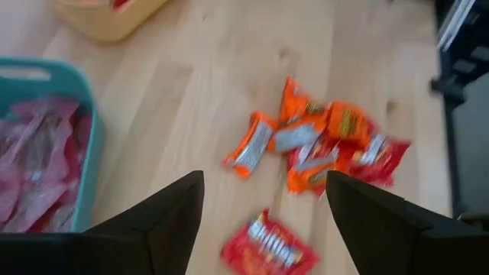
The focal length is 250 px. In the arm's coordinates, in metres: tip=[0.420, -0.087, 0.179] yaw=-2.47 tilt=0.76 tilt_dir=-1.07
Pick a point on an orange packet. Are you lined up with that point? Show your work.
Orange packet: at (243, 159)
Spot straight below the gripper: (230, 220)
Error right in the image ~ 0.012 m
Error up in the image ~ 0.067 m
Image right, in the arm's axes = (cos(yaw), sin(yaw)) = (cos(-2.47), sin(-2.47)) = (-0.783, -0.622)
Image up, in the arm's axes = (-sin(yaw), cos(yaw)) = (0.622, -0.783)
Move = error right * image right + error up * image up = 0.012 * (-0.783, -0.622) + 0.067 * (0.622, -0.783) = (0.032, -0.060) m
New position = tip + move = (0.420, -0.087) + (0.032, -0.060) = (0.452, -0.147) m
Length of the move = sqrt(0.032**2 + (-0.060)**2) = 0.068 m
Lined up (within 0.02 m)? 0.068 >= 0.02, so no
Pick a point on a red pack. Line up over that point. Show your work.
Red pack: at (265, 250)
Spot straight below the gripper: (230, 220)
Error right in the image ~ 0.037 m
Error up in the image ~ -0.032 m
Image right, in the arm's axes = (cos(yaw), sin(yaw)) = (cos(-2.47), sin(-2.47)) = (-0.783, -0.622)
Image up, in the arm's axes = (-sin(yaw), cos(yaw)) = (0.622, -0.783)
Move = error right * image right + error up * image up = 0.037 * (-0.783, -0.622) + (-0.032) * (0.622, -0.783) = (-0.049, 0.002) m
New position = tip + move = (0.420, -0.087) + (-0.049, 0.002) = (0.371, -0.085) m
Length of the move = sqrt((-0.049)**2 + 0.002**2) = 0.049 m
Lined up before the move (within 0.02 m)? 0.049 >= 0.02, so no
